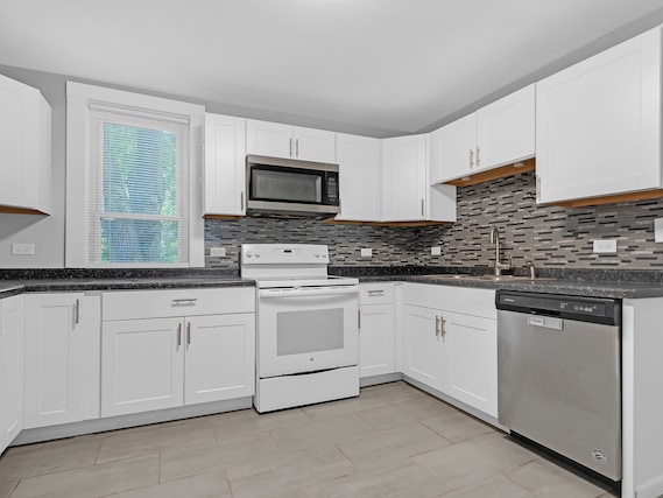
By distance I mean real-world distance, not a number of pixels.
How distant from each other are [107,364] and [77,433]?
44 cm

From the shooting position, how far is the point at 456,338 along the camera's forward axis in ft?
8.74

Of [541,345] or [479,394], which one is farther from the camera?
[479,394]

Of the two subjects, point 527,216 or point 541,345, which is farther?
point 527,216

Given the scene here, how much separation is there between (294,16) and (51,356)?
95.1 inches

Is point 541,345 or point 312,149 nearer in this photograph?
point 541,345

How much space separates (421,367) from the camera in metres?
3.03

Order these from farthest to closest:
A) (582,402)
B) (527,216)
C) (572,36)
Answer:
(527,216)
(572,36)
(582,402)

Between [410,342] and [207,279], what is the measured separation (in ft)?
5.52

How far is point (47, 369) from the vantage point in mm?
2277

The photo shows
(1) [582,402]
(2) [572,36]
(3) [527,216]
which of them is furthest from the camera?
(3) [527,216]

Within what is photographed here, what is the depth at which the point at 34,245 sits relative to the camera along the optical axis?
2802mm

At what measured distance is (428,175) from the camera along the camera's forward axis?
11.4 ft

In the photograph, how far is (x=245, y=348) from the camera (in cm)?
274

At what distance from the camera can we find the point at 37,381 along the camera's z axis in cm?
225

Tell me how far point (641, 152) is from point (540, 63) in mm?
1186

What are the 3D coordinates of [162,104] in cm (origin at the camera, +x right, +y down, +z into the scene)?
(-137, -117, 316)

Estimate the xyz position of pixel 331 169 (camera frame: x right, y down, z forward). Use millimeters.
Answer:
(1, -671, 3287)

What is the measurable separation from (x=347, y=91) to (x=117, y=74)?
175cm

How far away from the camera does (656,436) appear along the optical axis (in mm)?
1694

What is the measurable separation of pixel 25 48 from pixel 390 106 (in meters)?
2.71

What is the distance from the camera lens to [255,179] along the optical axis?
3.05 metres

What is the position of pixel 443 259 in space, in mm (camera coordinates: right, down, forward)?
(1093, 102, 3783)
